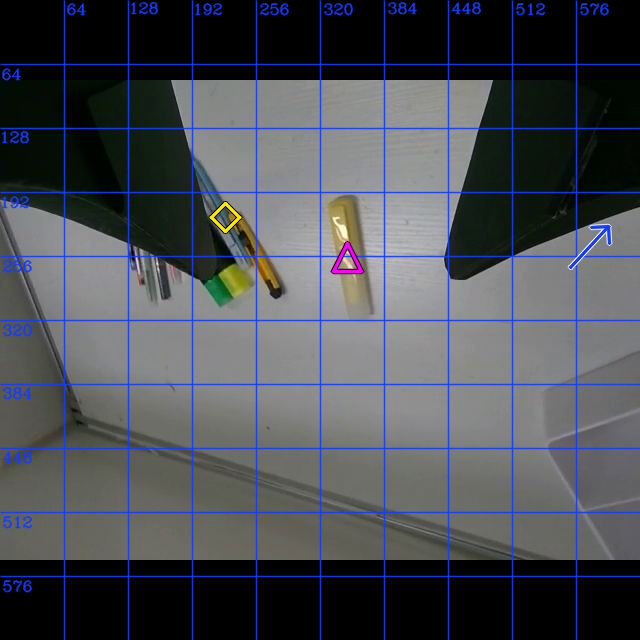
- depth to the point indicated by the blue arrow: 0.285 m
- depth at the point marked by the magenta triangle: 0.370 m
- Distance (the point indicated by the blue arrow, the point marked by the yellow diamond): 0.340 m
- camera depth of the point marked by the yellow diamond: 0.416 m
